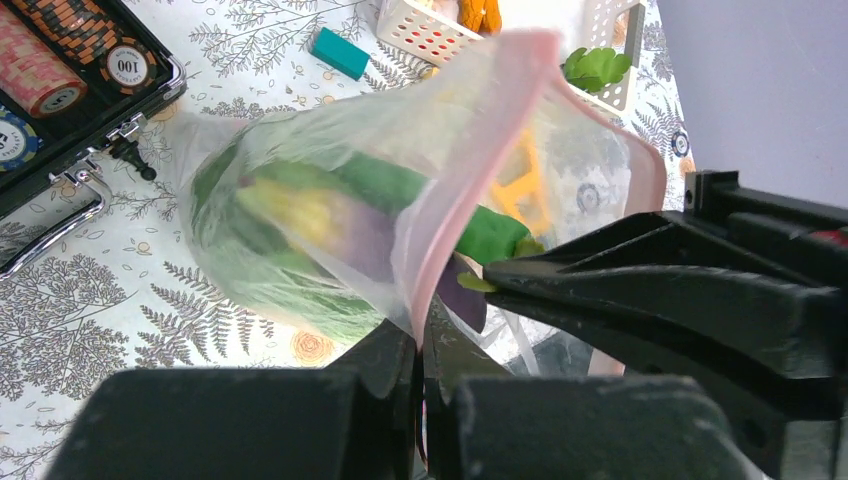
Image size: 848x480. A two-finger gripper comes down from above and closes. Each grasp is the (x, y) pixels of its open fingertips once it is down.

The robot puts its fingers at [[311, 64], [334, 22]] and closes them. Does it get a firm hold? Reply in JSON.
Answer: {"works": true}

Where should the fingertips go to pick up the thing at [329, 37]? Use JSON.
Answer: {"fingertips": [[324, 13], [367, 95]]}

